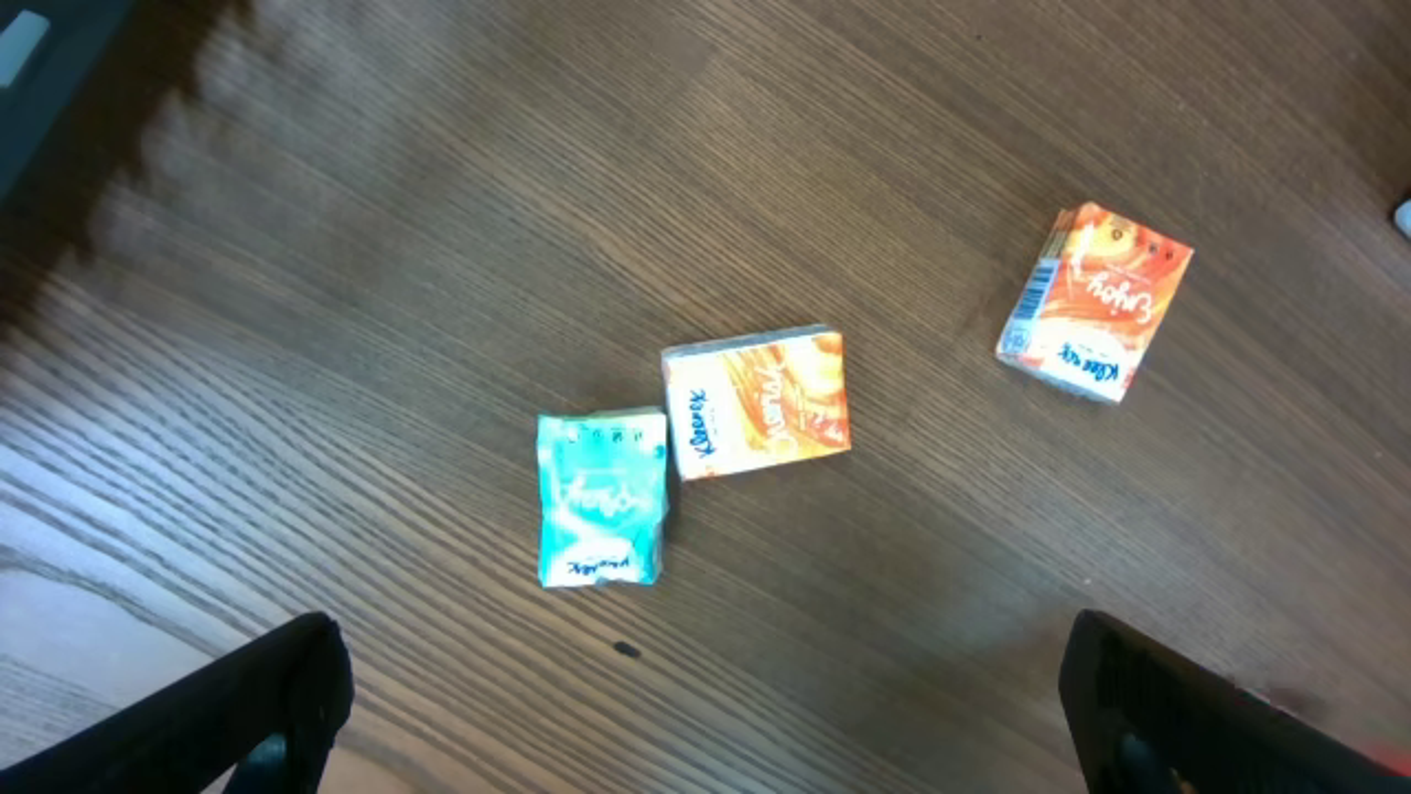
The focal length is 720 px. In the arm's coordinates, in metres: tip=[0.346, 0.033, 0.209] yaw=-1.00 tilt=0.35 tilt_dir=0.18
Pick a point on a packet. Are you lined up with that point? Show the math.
Packet: at (605, 448)
Going straight down, the gripper lands at: (638, 420)
Gap right in the image ≈ -0.013 m
Gap up in the image ≈ -0.011 m
Image right, in the arm's axes = (cos(yaw), sin(yaw)) = (cos(-1.00), sin(-1.00)) = (0.540, -0.841)
Image up, in the arm's axes = (-sin(yaw), cos(yaw)) = (0.841, 0.540)
Move = gap right * image right + gap up * image up = -0.013 * (0.540, -0.841) + (-0.011) * (0.841, 0.540) = (-0.016, 0.005) m
New position = tip + move = (0.346, 0.033) + (-0.016, 0.005) = (0.330, 0.038) m
Distance to move = sqrt((-0.016)^2 + 0.005^2) = 0.017 m
Lined up (within 0.02 m)? 0.017 < 0.02, so yes
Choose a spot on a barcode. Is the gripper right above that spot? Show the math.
Barcode: at (1041, 279)
Going straight down, the gripper lands at: (638, 420)
Gap right in the image ≈ 0.175 m
Gap up in the image ≈ 0.058 m
Image right, in the arm's axes = (cos(yaw), sin(yaw)) = (cos(-1.00), sin(-1.00)) = (0.540, -0.841)
Image up, in the arm's axes = (-sin(yaw), cos(yaw)) = (0.841, 0.540)
Move = gap right * image right + gap up * image up = 0.175 * (0.540, -0.841) + 0.058 * (0.841, 0.540) = (0.143, -0.116) m
New position = tip + move = (0.346, 0.033) + (0.143, -0.116) = (0.489, -0.083) m
Distance to move = sqrt(0.143^2 + (-0.116)^2) = 0.184 m
Lined up (within 0.02 m)? 0.184 >= 0.02, so no
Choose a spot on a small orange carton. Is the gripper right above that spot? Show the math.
Small orange carton: at (1099, 290)
Going straight down, the gripper lands at: (638, 420)
Gap right in the image ≈ 0.192 m
Gap up in the image ≈ 0.054 m
Image right, in the arm's axes = (cos(yaw), sin(yaw)) = (cos(-1.00), sin(-1.00)) = (0.540, -0.841)
Image up, in the arm's axes = (-sin(yaw), cos(yaw)) = (0.841, 0.540)
Move = gap right * image right + gap up * image up = 0.192 * (0.540, -0.841) + 0.054 * (0.841, 0.540) = (0.149, -0.132) m
New position = tip + move = (0.346, 0.033) + (0.149, -0.132) = (0.495, -0.099) m
Distance to move = sqrt(0.149^2 + (-0.132)^2) = 0.199 m
Lined up (within 0.02 m)? 0.199 >= 0.02, so no
